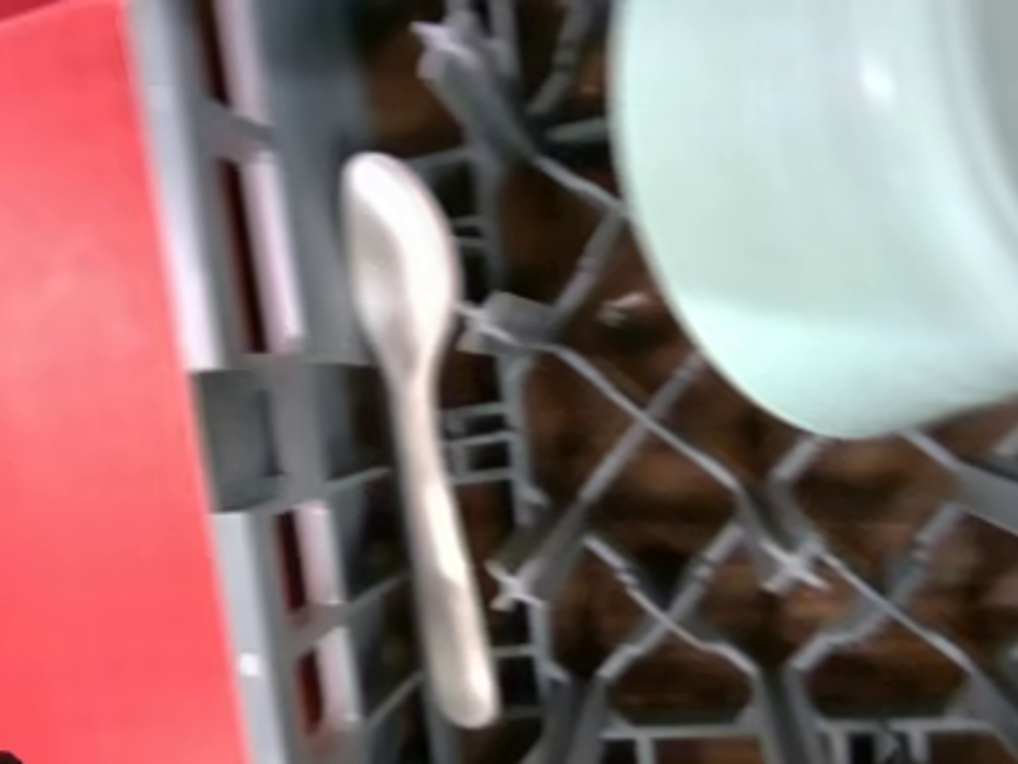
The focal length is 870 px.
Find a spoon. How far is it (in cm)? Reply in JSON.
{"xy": [405, 269], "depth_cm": 22.1}
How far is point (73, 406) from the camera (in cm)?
30.6
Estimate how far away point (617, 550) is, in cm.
24.0
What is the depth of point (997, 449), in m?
0.216
